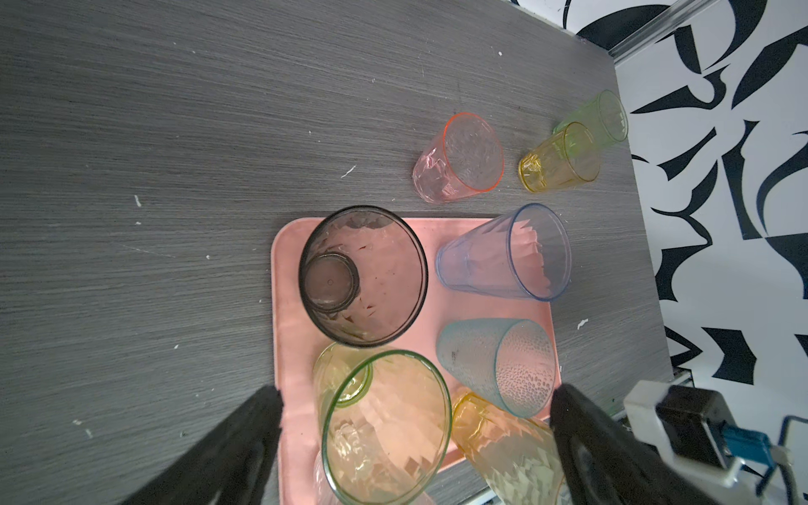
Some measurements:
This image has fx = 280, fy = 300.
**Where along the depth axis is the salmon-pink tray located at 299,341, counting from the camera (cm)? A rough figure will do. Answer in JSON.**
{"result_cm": 28}

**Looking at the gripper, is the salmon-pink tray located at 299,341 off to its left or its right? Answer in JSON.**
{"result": "left"}

